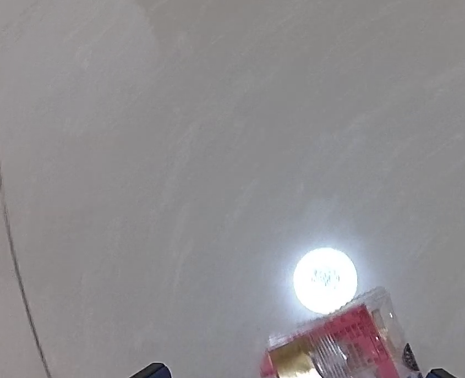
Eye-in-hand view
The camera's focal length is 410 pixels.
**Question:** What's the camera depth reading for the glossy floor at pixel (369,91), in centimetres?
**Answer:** 17.8 cm.

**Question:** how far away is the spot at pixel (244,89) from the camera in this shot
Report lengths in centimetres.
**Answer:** 19.8 cm.

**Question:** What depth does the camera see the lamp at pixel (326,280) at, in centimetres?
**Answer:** 14.7 cm.

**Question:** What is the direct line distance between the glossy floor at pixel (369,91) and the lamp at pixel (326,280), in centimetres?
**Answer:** 9.1 cm.

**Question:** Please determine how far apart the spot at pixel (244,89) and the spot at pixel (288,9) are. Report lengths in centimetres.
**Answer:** 6.3 cm.

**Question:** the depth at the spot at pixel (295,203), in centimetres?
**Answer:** 16.4 cm.

